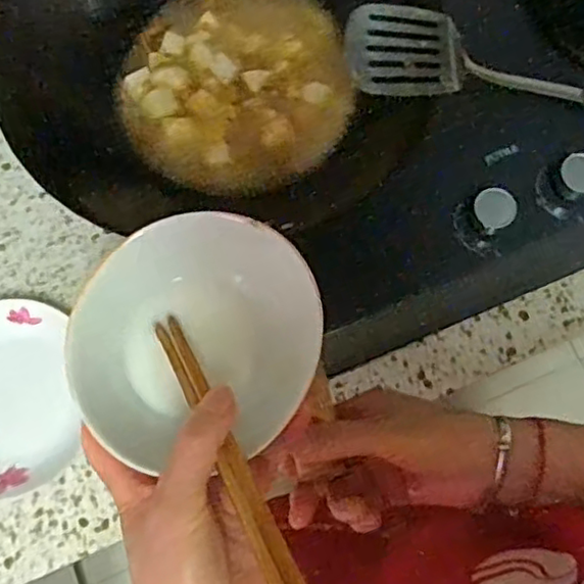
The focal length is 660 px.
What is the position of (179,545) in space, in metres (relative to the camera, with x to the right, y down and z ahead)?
(-0.047, 0.110, 0.292)

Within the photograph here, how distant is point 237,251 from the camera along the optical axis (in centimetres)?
35.9

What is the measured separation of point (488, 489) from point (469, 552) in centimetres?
3.6

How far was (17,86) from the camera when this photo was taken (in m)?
0.531

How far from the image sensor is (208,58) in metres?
0.593

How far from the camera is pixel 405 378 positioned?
605 millimetres

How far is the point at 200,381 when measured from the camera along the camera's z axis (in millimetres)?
347

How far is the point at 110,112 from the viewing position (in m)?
0.579

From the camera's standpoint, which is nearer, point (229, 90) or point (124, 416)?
point (124, 416)

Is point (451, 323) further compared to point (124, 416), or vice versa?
point (451, 323)

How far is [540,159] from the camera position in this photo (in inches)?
24.85

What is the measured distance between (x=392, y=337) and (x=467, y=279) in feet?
0.296

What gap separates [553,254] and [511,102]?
15.4 centimetres

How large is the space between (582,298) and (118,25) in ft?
1.620

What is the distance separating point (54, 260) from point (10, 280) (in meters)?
0.045

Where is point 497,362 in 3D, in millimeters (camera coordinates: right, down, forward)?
(194, 66, 603)

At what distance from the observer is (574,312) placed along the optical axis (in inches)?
23.90

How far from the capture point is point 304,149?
22.43 inches

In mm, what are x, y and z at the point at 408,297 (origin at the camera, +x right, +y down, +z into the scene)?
(112, 5, 609)

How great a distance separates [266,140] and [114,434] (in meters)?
0.317
